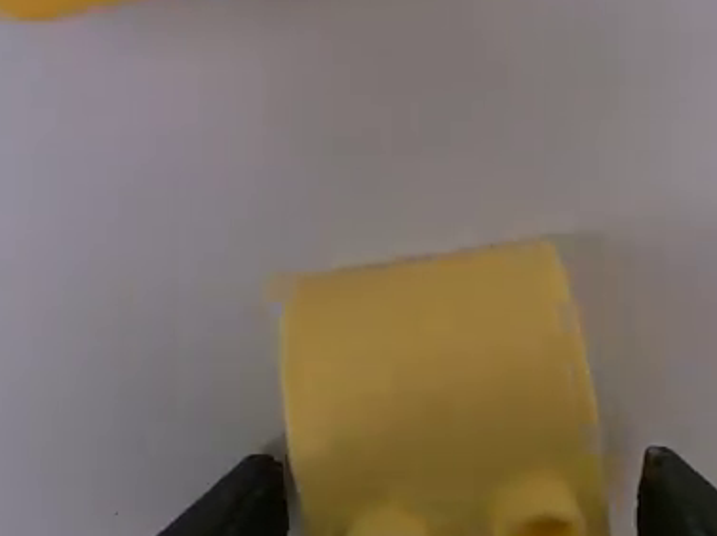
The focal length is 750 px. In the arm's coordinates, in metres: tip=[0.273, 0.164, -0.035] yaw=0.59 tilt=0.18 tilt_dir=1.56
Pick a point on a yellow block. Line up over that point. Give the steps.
Yellow block: pixel (444, 371)
Spot straight below the gripper: (460, 493)
Gap right in the image ≈ -0.002 m
Gap up in the image ≈ 0.023 m
Image right, in the arm's axes = (cos(yaw), sin(yaw)) = (cos(0.59), sin(0.59)) = (0.831, 0.556)
Image up, in the arm's axes = (-sin(yaw), cos(yaw)) = (-0.556, 0.831)
Move = gap right · image right + gap up · image up = -0.002 · (0.831, 0.556) + 0.023 · (-0.556, 0.831) = (-0.014, 0.018) m
New position = tip + move = (0.273, 0.164) + (-0.014, 0.018) = (0.259, 0.182) m
Length of the move = √((-0.014)² + 0.018²) = 0.023 m
Lined up before the move (within 0.02 m)? 0.023 ≥ 0.02, so no
